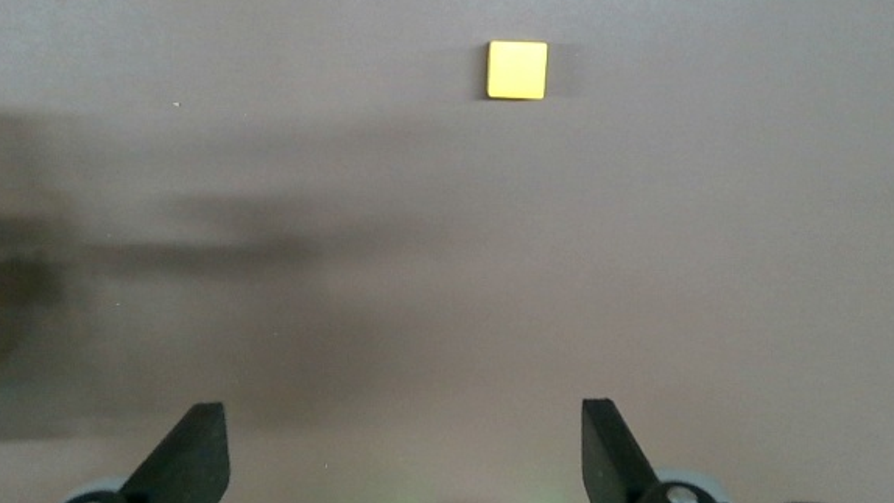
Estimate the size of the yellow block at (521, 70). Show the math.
Actual size ≈ 5.2 cm
Opposite edges: (488, 69), (545, 71)
Size in pixels = √((545 - 488)² + (71 - 69)²) = 57 px
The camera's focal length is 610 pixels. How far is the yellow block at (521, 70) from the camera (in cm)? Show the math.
Depth = focal length · actual size / size in pixels = 610 · 5.2 / 57 = 55.6 cm
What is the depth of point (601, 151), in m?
0.601
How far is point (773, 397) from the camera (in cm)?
65.8
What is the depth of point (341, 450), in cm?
69.5
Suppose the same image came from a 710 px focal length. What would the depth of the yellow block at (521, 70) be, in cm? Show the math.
Depth = focal length · actual size / size in pixels = 710 · 5.2 / 57 = 64.8 cm
